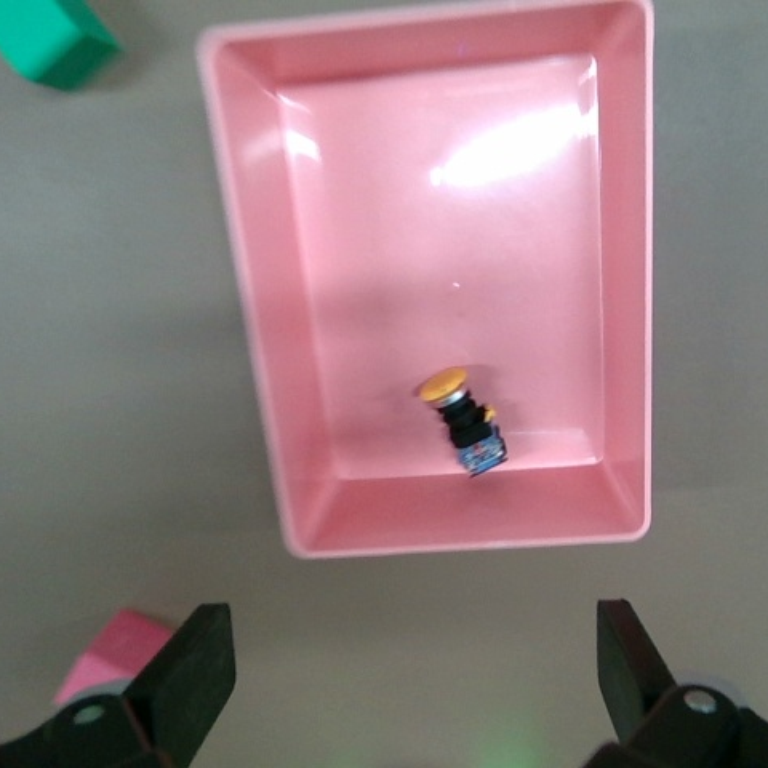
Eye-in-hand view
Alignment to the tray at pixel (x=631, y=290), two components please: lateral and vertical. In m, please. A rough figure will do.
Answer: 0.12 m to the right and 0.09 m up
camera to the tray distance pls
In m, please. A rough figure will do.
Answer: 0.39 m
